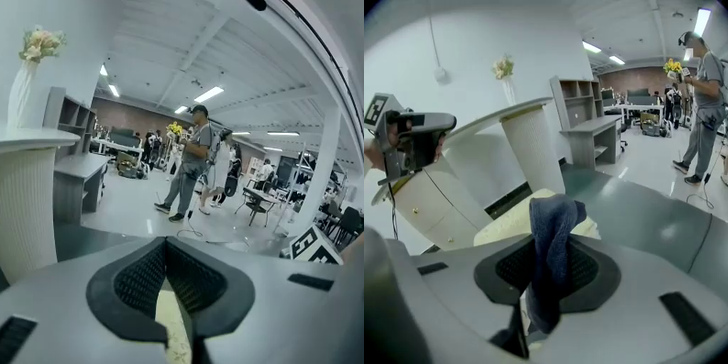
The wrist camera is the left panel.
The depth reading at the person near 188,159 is 1.9 meters.
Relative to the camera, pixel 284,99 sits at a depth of 2.4 meters.
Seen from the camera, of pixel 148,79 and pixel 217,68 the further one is pixel 148,79.
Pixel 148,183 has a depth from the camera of 3.5 meters.
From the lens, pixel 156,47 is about 2.0 meters away.
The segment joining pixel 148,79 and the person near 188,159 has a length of 3.2 meters.
